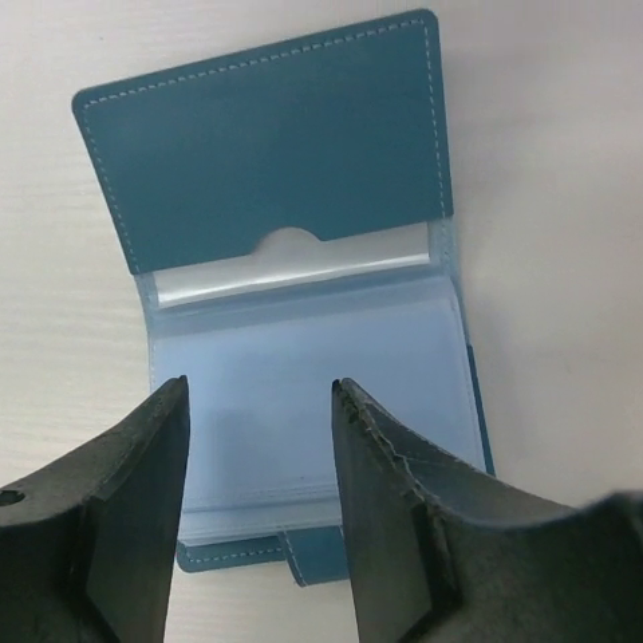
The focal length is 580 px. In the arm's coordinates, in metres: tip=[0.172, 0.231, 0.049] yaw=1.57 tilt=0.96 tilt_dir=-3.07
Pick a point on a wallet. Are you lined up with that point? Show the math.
Wallet: pixel (269, 150)
Going straight down, the gripper lands at: (269, 384)
Error right in the image ≈ 0.002 m
Error up in the image ≈ 0.067 m
Image right, in the arm's axes = (cos(yaw), sin(yaw)) = (cos(1.57), sin(1.57)) = (0.001, 1.000)
Image up, in the arm's axes = (-sin(yaw), cos(yaw)) = (-1.000, 0.001)
Move = error right × image right + error up × image up = 0.002 × (0.001, 1.000) + 0.067 × (-1.000, 0.001) = (-0.067, 0.002) m
Target = tip + move = (0.172, 0.231) + (-0.067, 0.002) = (0.105, 0.233) m
Length of the move = √((-0.067)² + 0.002²) = 0.067 m
Lined up (within 0.02 m)? 0.067 ≥ 0.02, so no
